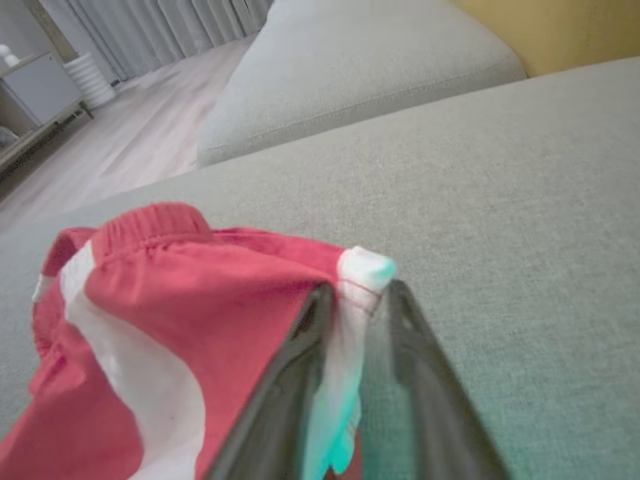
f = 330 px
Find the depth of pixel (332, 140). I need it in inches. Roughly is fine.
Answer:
13 in
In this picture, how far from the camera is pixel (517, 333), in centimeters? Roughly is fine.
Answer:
14 cm
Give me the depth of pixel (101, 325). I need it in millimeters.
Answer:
109 mm
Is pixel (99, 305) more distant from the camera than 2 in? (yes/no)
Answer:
yes
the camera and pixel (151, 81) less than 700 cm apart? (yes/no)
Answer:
yes
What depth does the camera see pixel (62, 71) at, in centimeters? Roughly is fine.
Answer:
261 cm
